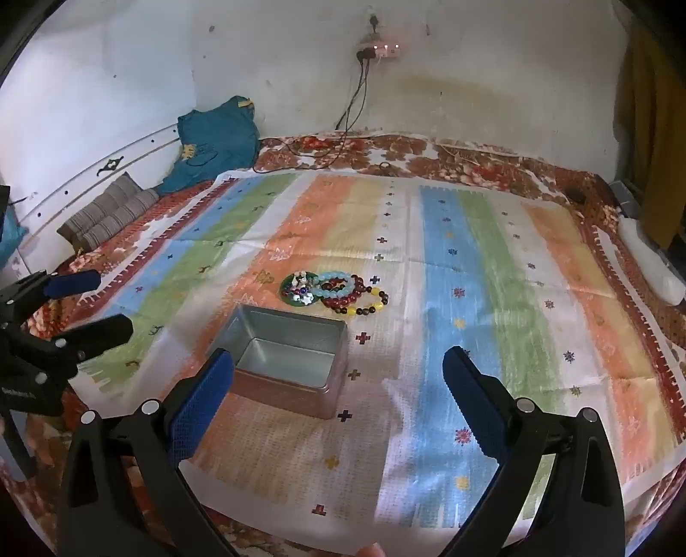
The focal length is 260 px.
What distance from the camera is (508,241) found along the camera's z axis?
0.516 meters

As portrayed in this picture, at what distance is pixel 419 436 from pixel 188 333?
13.59 inches

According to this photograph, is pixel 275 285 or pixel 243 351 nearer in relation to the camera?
pixel 243 351

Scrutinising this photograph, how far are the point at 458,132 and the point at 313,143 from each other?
0.607 metres

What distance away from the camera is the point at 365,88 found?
85.7 centimetres

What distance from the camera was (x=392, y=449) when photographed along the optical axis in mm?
225

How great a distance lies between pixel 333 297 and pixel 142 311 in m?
0.357

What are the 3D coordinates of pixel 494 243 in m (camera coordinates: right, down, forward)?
(0.336, -0.083, 0.509)

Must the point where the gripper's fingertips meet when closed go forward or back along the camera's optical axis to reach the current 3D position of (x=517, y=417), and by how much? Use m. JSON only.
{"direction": "back", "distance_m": 0.070}

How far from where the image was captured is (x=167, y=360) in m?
0.307

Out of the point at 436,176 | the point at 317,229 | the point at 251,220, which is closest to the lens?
the point at 317,229

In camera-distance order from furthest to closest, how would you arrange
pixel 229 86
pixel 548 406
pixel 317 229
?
1. pixel 229 86
2. pixel 317 229
3. pixel 548 406

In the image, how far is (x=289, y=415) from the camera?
0.868 feet

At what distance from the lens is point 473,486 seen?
18.5 cm

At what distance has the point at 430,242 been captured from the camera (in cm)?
50.7

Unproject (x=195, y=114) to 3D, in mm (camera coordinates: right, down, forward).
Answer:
(-744, -841, 980)

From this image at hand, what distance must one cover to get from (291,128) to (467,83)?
0.792 metres

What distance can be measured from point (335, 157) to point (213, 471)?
0.967 meters

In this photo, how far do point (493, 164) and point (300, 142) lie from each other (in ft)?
2.581

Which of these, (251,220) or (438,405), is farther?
(251,220)

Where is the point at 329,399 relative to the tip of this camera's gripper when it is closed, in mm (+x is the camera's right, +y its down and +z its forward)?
(-14, 80, 110)

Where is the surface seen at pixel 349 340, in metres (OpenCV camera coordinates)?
(0.009, 0.081, 0.349)

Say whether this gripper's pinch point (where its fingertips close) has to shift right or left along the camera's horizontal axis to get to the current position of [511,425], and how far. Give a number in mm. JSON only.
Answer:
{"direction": "right", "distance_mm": 50}

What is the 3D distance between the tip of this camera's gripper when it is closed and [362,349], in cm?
21.3

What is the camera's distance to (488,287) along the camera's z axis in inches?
16.08

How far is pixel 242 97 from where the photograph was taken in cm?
98.7

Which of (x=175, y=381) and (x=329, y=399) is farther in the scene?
(x=175, y=381)
